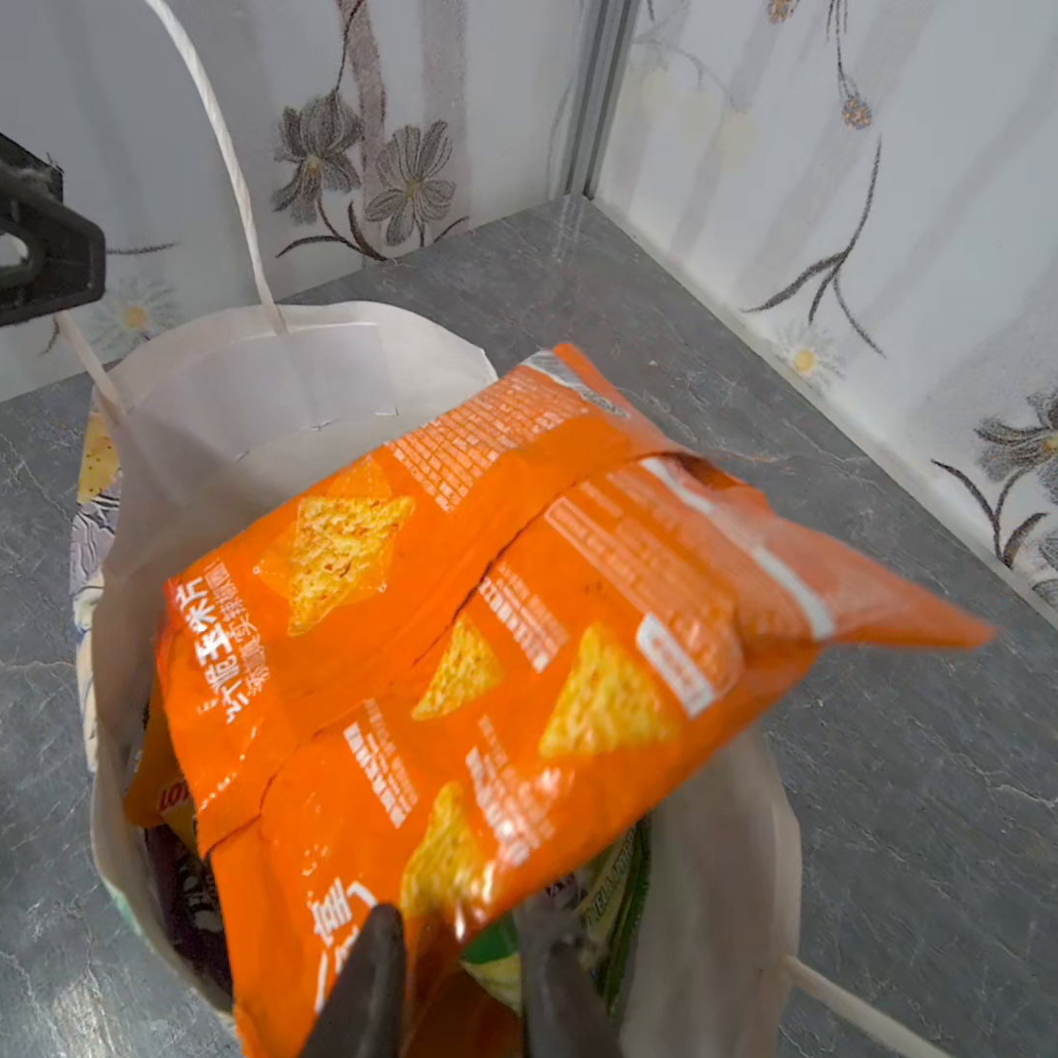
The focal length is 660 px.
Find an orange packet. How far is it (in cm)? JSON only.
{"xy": [326, 596], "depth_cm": 15.3}
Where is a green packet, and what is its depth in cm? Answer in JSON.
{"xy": [606, 889], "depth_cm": 21.3}
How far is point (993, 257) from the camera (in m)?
0.47
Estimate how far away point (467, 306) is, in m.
0.61
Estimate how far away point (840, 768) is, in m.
0.42
